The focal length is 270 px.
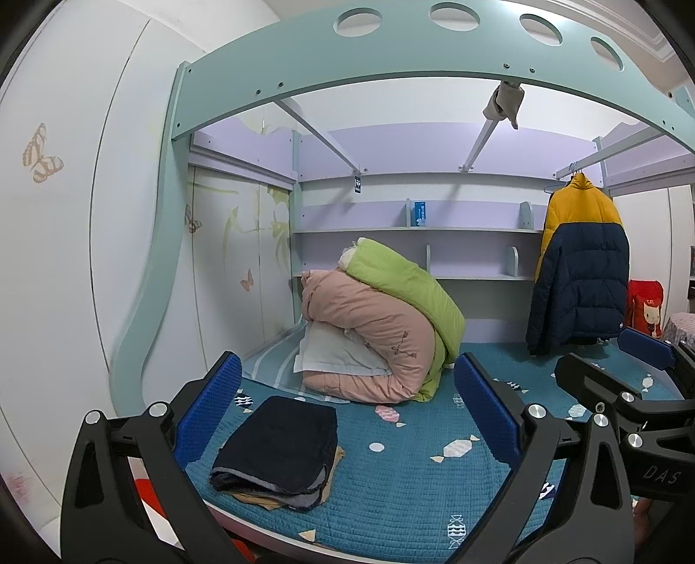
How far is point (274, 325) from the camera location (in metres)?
1.331

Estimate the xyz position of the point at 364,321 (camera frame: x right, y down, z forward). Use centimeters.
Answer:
(5.6, 14.5, 90.4)

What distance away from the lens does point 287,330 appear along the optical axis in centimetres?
146.9

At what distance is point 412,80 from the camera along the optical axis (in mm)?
1199

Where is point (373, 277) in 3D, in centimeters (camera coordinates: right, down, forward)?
(9.2, -0.7, 96.6)

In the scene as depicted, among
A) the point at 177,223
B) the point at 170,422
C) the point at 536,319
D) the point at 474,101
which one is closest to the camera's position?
the point at 170,422

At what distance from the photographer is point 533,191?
113.9 cm

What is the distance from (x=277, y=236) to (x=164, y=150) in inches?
31.64

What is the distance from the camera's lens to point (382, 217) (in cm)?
139.2

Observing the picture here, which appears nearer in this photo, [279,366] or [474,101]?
[279,366]

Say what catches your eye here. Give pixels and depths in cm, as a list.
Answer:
- bed (391, 490): 48.2 cm
- rolled quilts (382, 334): 87.8 cm
- folded clothes (278, 455): 48.9 cm

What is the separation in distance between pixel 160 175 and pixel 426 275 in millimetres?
1079

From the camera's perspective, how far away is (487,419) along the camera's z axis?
0.077m

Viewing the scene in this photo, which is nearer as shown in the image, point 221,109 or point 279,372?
point 221,109

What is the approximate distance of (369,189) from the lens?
1409 millimetres

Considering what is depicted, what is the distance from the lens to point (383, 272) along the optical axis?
0.997 meters

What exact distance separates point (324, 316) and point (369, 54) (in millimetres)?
856

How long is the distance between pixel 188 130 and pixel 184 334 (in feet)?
2.130
